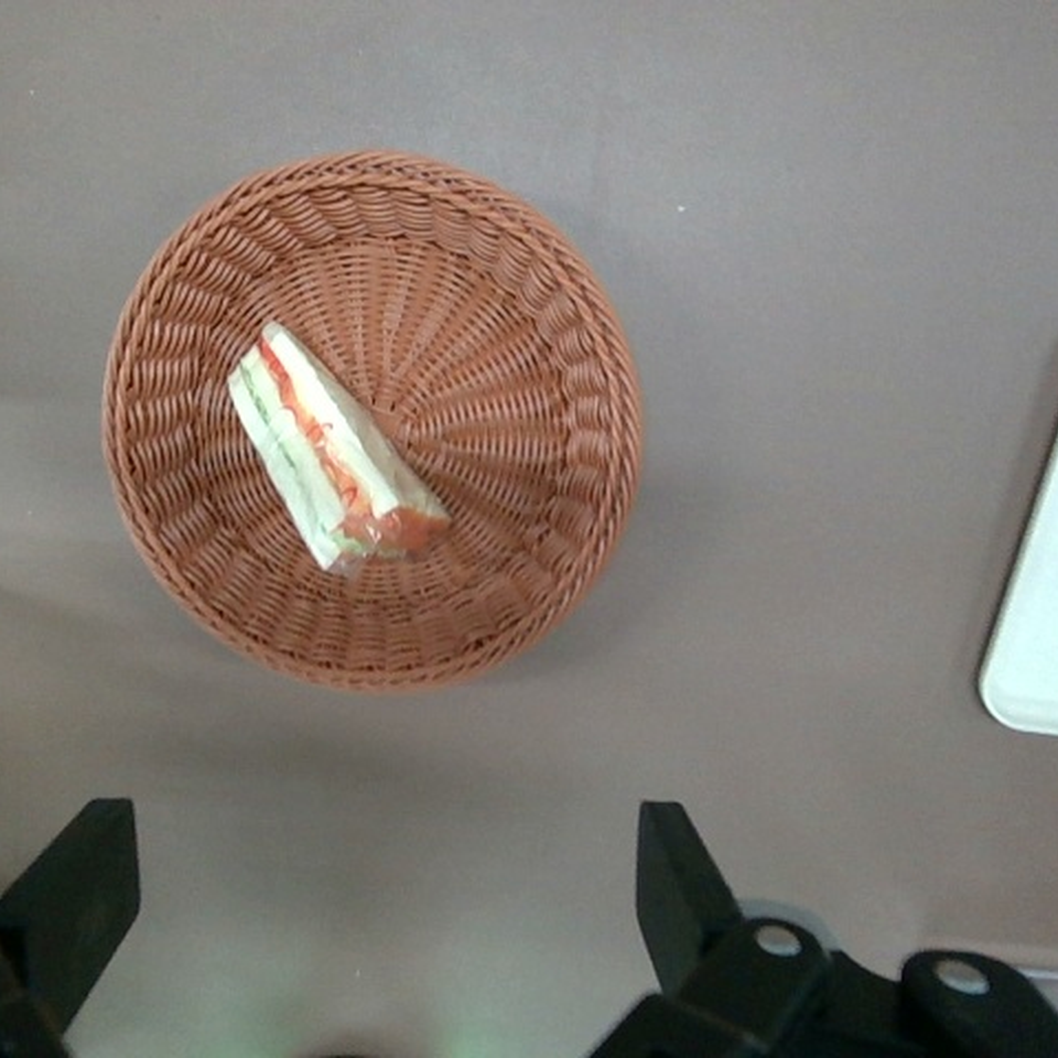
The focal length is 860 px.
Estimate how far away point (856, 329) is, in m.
0.489
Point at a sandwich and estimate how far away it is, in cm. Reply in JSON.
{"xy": [331, 455], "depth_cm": 41.8}
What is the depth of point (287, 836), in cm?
59.7
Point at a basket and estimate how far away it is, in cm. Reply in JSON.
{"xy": [516, 309], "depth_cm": 48.3}
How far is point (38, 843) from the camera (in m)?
0.606
